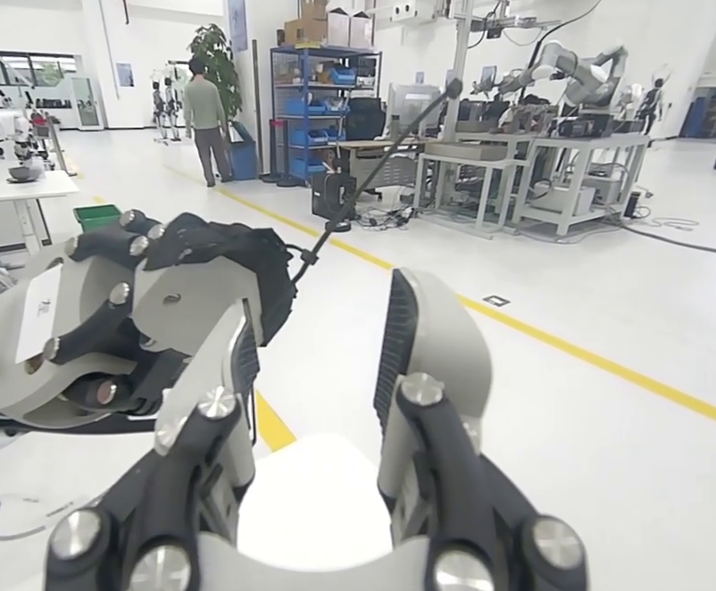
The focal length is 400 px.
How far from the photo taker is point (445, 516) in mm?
66

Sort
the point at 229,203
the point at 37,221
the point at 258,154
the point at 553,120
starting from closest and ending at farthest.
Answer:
1. the point at 37,221
2. the point at 553,120
3. the point at 229,203
4. the point at 258,154

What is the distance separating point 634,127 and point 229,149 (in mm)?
4271

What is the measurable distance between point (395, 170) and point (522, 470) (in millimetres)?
3406

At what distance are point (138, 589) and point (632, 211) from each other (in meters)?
5.077

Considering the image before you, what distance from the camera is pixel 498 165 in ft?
11.640

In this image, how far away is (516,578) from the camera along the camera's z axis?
0.211 ft

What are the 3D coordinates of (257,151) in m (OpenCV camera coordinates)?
(-1.330, -1.861, 5.042)

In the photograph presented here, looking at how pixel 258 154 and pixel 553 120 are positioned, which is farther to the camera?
pixel 258 154

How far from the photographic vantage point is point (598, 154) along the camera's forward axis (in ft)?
13.359

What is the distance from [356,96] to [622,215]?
10.081 feet

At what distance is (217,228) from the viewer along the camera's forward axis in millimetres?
121

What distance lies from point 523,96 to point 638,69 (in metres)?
3.170

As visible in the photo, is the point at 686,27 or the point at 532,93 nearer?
the point at 532,93

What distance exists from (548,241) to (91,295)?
3.918 meters

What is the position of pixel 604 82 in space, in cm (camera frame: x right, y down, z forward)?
(186.5, -163.7, 332.1)

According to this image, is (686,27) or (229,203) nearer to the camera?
(229,203)

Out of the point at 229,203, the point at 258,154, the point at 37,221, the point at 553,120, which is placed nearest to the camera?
the point at 37,221

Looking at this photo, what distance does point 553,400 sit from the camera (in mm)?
1754

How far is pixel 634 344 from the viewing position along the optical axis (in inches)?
86.52

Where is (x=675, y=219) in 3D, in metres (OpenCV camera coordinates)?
(3.037, -0.738, 4.256)

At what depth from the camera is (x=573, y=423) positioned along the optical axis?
163.8cm

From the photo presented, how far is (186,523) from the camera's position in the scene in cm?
6.1
